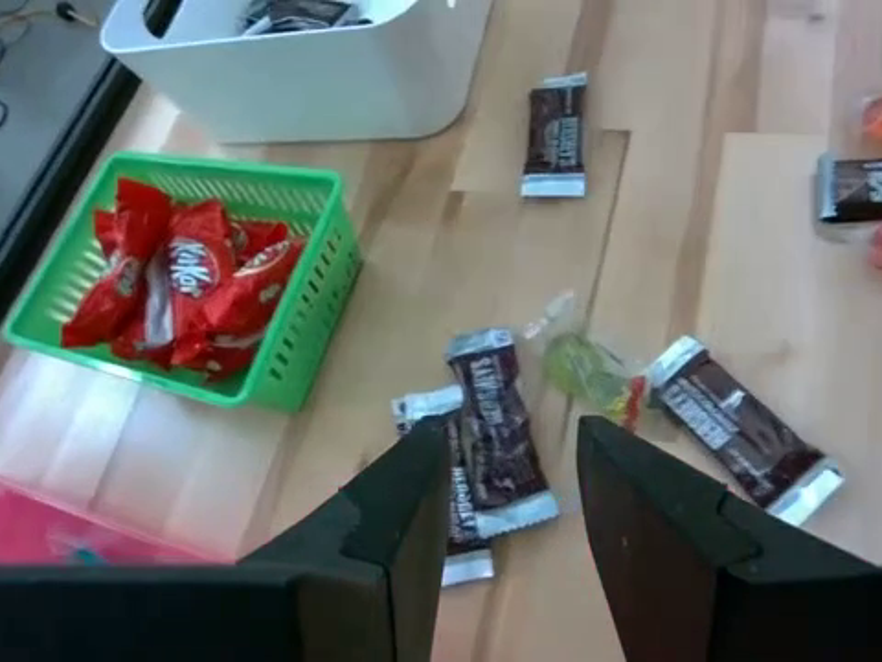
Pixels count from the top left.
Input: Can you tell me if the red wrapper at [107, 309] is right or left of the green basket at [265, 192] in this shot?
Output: Left.
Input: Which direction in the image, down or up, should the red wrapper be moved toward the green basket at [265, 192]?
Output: Up.
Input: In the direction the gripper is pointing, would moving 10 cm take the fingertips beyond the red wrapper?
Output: No.
